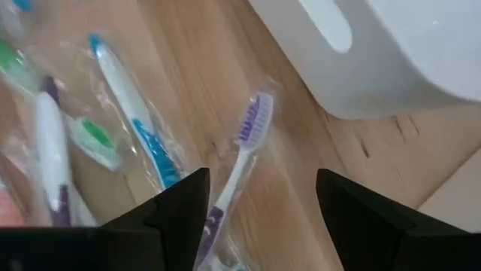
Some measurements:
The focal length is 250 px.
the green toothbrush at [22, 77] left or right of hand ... left
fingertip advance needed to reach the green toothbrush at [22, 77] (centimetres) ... 5
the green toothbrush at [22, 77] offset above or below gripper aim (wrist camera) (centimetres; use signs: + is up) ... 4
